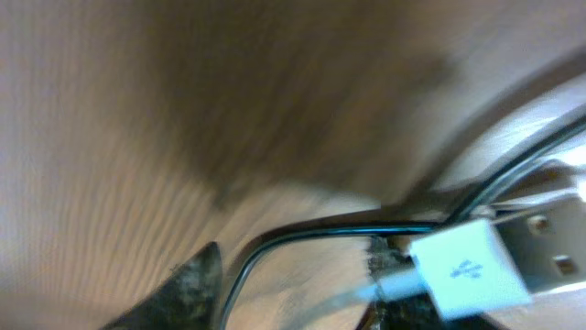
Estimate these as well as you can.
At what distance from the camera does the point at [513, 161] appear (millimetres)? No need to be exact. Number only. 71
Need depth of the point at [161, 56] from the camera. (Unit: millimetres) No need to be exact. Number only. 84
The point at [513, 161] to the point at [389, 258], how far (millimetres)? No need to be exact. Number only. 40
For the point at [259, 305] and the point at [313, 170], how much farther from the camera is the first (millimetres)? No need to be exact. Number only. 43
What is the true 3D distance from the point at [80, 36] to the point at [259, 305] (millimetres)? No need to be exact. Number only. 121
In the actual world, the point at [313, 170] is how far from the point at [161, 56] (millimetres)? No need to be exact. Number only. 55
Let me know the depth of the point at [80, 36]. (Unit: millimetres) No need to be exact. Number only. 89
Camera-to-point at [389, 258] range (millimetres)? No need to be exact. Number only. 85
